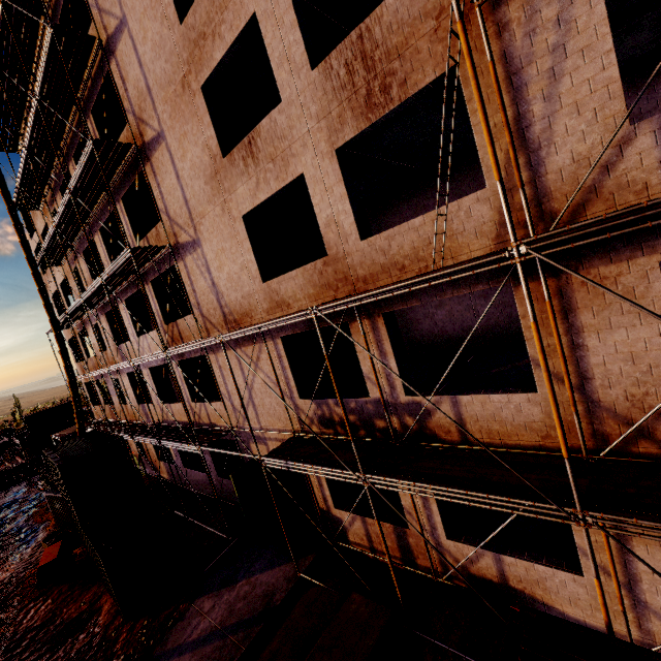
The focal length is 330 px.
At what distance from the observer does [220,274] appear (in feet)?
39.3

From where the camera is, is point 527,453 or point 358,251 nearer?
point 527,453

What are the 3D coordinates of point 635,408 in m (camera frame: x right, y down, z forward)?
(5.08, 1.30, 5.50)

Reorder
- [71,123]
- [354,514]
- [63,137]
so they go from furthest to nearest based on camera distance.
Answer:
[63,137] > [71,123] > [354,514]

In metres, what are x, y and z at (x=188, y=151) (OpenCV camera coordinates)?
(-4.85, -6.12, 11.28)

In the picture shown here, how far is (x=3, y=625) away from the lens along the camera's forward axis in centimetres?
1288

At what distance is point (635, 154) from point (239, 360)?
1180 cm

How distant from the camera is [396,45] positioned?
636 centimetres

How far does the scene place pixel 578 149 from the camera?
5113mm

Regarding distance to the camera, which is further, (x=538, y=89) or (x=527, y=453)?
(x=527, y=453)

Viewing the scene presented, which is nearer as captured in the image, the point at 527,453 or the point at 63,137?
the point at 527,453

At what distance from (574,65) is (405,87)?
9.12ft

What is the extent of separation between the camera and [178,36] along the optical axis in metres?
10.1

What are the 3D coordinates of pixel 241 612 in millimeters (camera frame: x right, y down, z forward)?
(-2697, 8527, 9977)

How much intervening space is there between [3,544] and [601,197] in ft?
106

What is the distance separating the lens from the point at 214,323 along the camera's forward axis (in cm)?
1312

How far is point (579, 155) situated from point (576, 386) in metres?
3.86

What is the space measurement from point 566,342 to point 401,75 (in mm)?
5916

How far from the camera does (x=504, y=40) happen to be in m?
5.34

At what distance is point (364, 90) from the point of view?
22.9 ft

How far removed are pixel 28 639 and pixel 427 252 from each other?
18830 millimetres

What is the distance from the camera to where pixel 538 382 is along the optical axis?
632 centimetres

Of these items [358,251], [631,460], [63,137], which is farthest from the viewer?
[63,137]
